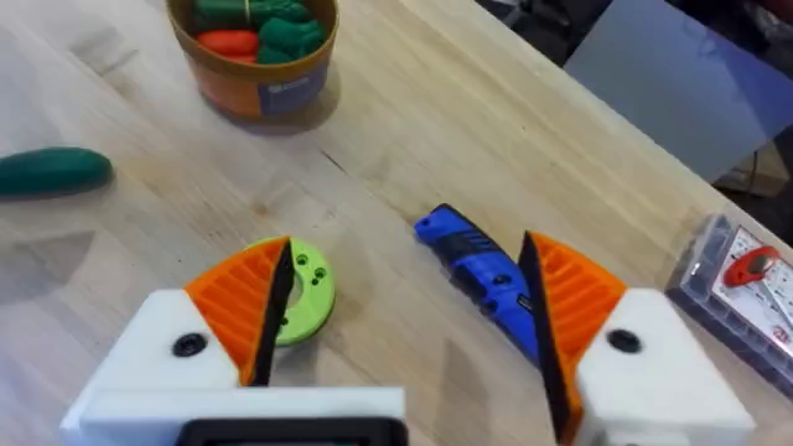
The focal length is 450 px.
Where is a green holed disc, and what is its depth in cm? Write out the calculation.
Location: (304, 291)
Edge pixels: (302, 340), (316, 248)
Size in pixels = √((316 - 302)² + (340 - 248)²) = 93 px
True size ≈ 7.6 cm
Distance = focal length × true size / size in pixels = 450 × 7.6 / 93 = 36.8 cm
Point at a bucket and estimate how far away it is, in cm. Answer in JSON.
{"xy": [254, 50], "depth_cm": 40.5}
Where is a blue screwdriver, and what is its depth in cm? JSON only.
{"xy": [483, 268], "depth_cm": 39.7}
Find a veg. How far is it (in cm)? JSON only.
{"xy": [50, 172], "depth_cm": 35.5}
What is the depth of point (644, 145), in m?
0.560
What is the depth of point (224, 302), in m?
0.140
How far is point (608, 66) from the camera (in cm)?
139.9
